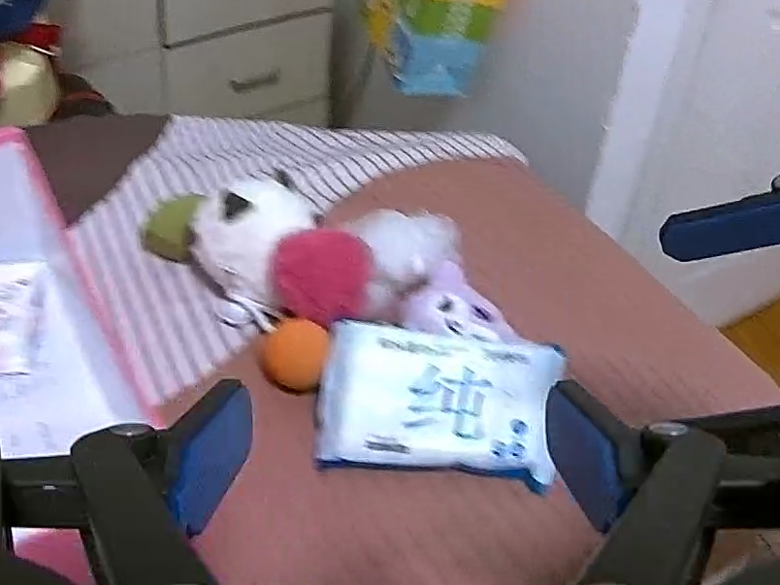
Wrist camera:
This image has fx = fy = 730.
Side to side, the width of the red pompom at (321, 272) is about 55 millimeters.
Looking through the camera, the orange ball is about 392 millimeters away.
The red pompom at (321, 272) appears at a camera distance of 402 millimeters.
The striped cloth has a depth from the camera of 456 millimeters.
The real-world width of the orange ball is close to 39 millimeters.
